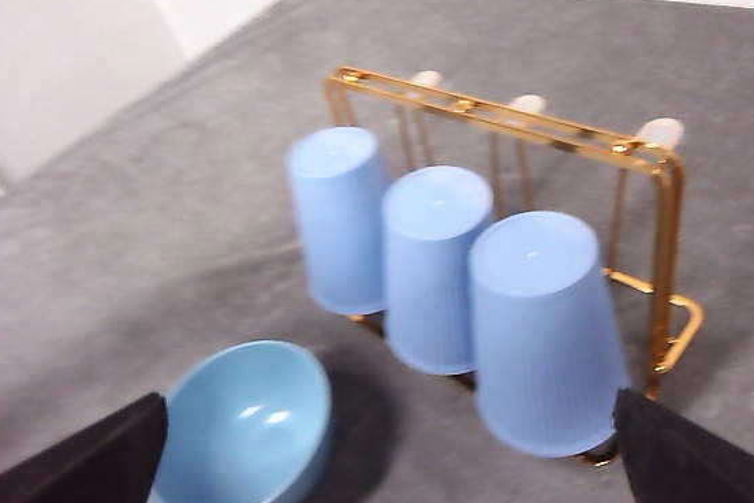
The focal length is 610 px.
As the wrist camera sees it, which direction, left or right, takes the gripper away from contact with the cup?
left
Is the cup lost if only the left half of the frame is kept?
yes
